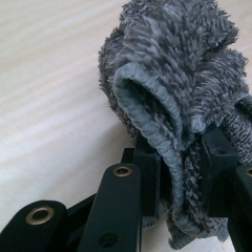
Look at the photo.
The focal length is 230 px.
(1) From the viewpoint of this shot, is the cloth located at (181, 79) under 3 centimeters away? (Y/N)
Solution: N.
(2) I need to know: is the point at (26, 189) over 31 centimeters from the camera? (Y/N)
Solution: N.
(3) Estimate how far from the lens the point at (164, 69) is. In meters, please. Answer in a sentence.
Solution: Along the camera's viewing axis, the point at (164, 69) is 0.077 meters out.
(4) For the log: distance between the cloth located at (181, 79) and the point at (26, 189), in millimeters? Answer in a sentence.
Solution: The estimated distance from the point at (26, 189) to the cloth located at (181, 79) is 110 millimeters.
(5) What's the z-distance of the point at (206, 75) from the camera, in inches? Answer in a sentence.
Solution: The point at (206, 75) is at a depth of 3.4 inches.
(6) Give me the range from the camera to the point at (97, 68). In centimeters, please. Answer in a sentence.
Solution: The point at (97, 68) sits 19.5 centimeters from the camera.
